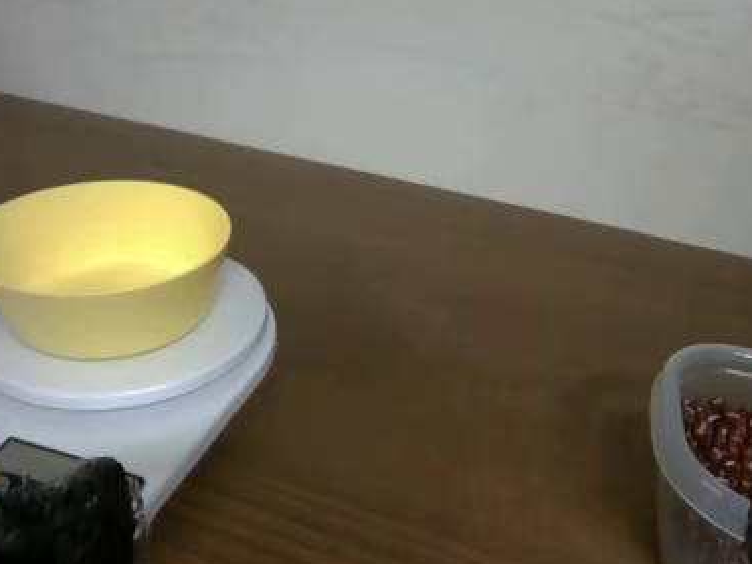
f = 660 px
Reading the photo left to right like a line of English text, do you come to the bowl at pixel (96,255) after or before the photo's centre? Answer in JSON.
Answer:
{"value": "before"}
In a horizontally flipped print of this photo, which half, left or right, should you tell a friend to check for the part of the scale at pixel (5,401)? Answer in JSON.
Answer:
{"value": "right"}
